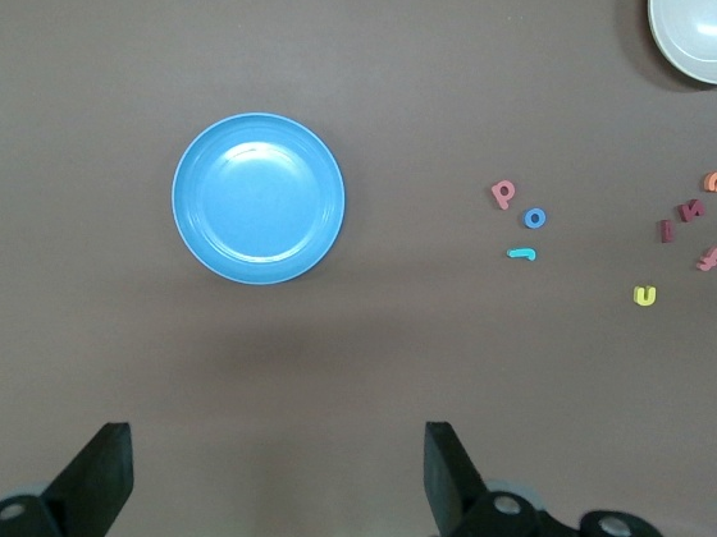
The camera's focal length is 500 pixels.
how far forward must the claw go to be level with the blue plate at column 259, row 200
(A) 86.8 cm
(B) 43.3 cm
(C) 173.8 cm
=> B
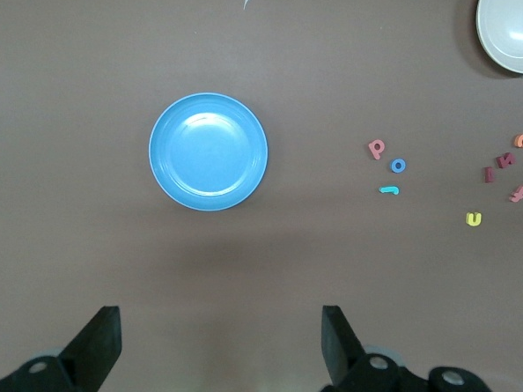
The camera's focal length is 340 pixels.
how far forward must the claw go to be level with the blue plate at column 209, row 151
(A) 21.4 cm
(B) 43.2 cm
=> B
